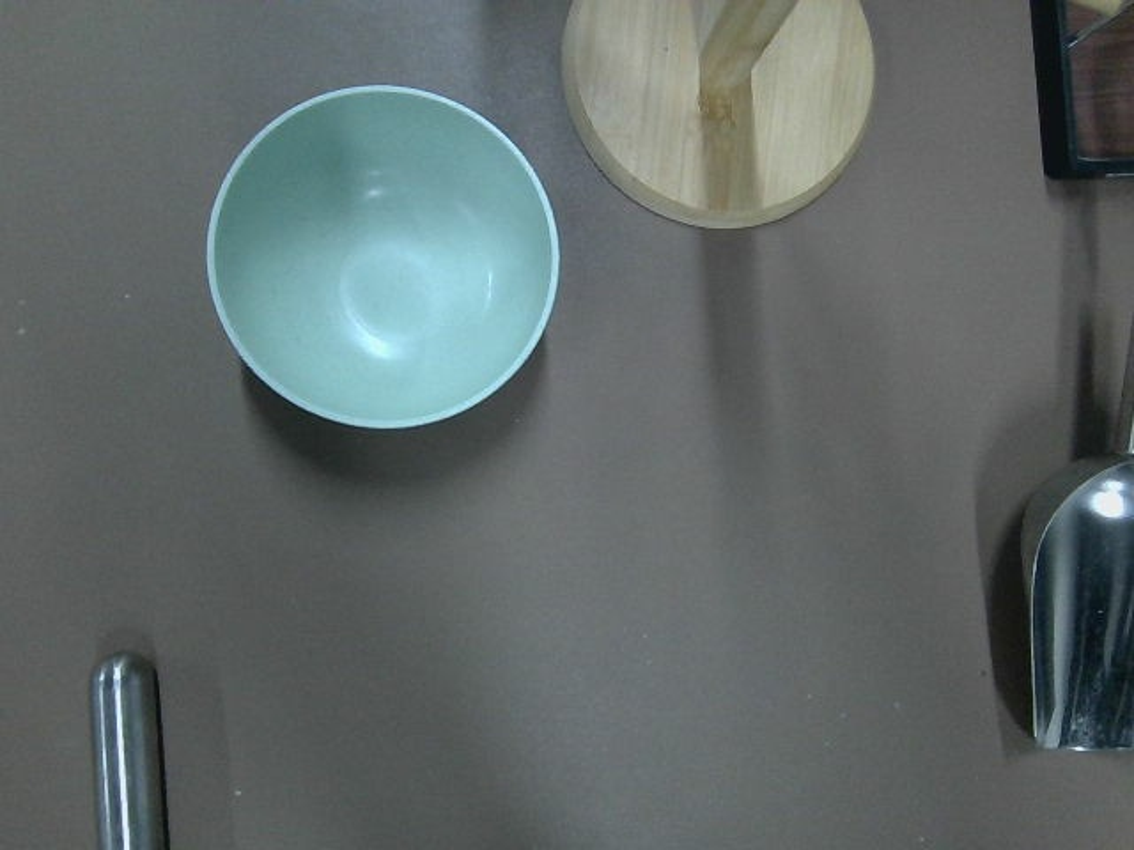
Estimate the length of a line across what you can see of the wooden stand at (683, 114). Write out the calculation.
True size ≈ 13.9 cm
Edges: (571, 114), (867, 114)
Size in the image = 867 − 571 = 296 px
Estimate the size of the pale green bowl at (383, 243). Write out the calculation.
True size ≈ 13.3 cm
Edges: (208, 256), (557, 256)
Size in the image = 557 − 208 = 349 px
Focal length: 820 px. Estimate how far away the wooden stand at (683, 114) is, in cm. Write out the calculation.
Distance = focal length × true size ÷ size in the image = 820 × 13.9 ÷ 296 = 38.5 cm
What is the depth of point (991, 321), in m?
0.40
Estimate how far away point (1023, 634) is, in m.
0.39
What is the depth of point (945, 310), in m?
0.40
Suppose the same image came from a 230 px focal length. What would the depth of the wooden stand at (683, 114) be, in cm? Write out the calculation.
Distance = focal length × true size ÷ size in the image = 230 × 13.9 ÷ 296 = 10.8 cm
